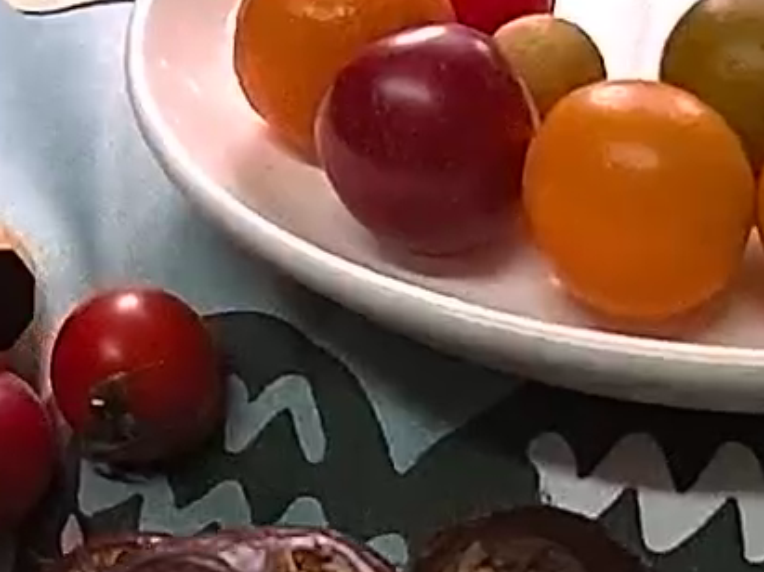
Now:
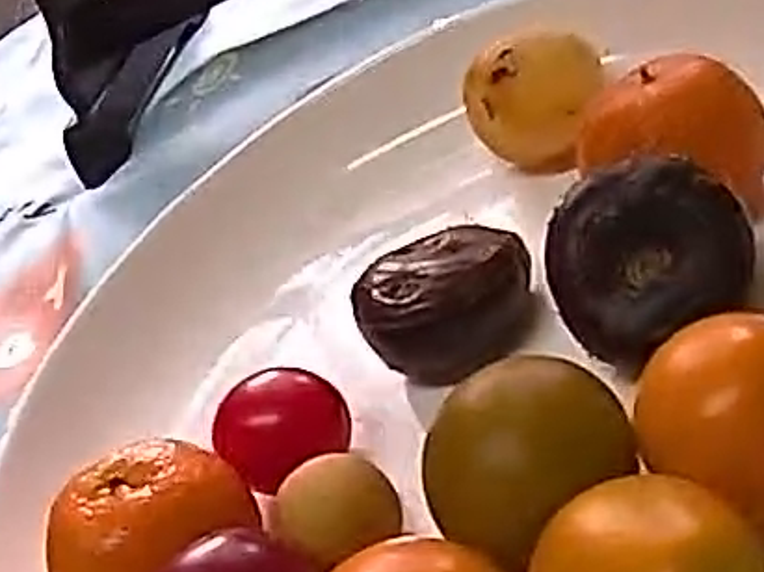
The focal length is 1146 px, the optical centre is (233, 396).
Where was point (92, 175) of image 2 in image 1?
out of view
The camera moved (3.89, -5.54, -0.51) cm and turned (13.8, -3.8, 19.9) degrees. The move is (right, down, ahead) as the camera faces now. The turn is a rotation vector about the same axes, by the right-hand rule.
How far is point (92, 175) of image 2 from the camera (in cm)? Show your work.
Same point in image 1: out of view, so can't triangulate
Estimated depth ≈ 49.5 cm
